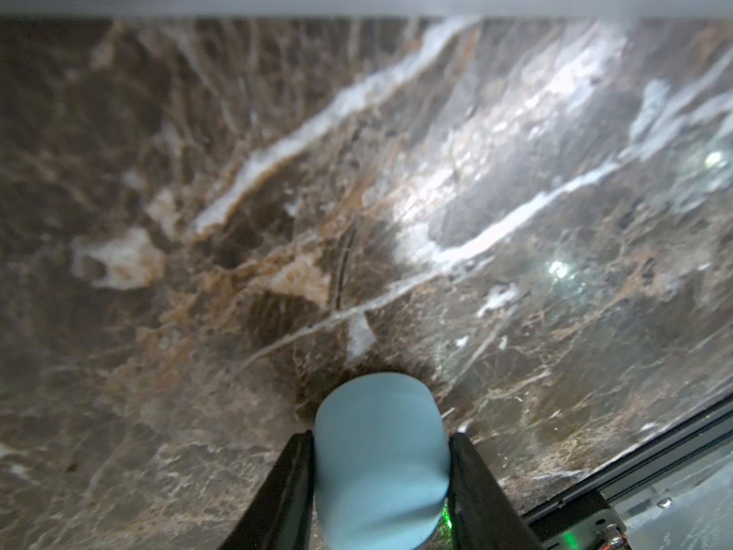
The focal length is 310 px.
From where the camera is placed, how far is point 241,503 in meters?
0.118

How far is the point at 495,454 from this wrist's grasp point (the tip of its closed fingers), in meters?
0.075

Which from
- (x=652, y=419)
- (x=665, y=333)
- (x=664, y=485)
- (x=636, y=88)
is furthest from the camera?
(x=664, y=485)

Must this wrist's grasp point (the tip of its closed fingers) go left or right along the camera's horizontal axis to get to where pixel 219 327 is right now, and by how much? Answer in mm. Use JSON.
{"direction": "left", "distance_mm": 40}

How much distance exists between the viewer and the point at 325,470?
8.1 centimetres

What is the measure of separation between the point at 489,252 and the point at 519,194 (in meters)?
0.015

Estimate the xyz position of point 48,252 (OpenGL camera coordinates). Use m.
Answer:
(-0.061, 0.004, -0.062)

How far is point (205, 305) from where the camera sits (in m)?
0.073

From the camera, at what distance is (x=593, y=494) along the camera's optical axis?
18.2 centimetres

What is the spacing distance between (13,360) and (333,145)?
8.5cm

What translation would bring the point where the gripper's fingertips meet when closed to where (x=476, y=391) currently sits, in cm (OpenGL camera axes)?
(3.6, 1.1, -1.5)

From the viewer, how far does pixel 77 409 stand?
0.082m

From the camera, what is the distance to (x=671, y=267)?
9.7 centimetres

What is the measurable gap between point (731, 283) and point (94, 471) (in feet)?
0.726

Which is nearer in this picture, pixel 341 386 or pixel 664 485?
pixel 341 386

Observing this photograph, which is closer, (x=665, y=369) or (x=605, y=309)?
(x=605, y=309)

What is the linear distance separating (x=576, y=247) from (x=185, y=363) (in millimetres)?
110

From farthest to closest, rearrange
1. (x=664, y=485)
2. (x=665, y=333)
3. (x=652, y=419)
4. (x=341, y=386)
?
(x=664, y=485) → (x=652, y=419) → (x=665, y=333) → (x=341, y=386)

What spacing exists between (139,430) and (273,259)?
6.5cm

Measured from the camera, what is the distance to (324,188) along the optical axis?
0.065m

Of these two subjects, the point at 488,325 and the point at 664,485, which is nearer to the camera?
the point at 488,325

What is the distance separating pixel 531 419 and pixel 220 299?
12.9cm

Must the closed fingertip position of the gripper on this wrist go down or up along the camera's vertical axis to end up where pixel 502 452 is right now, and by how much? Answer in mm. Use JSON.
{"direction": "down", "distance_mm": 26}

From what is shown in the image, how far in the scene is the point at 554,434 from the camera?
140 mm

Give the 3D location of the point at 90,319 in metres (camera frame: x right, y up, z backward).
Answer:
(-0.061, -0.009, -0.070)

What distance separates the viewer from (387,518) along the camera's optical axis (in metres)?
0.076

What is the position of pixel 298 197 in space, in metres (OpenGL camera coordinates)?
(-0.014, 0.015, -0.065)
